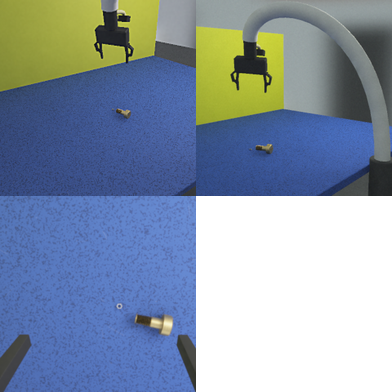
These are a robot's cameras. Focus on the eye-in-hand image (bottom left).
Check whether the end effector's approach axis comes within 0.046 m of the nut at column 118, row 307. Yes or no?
no
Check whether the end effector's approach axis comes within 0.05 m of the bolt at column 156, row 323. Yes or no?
no
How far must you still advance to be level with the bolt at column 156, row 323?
18.4 cm along the approach axis.
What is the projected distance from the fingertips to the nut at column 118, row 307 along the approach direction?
It's 21.9 cm.
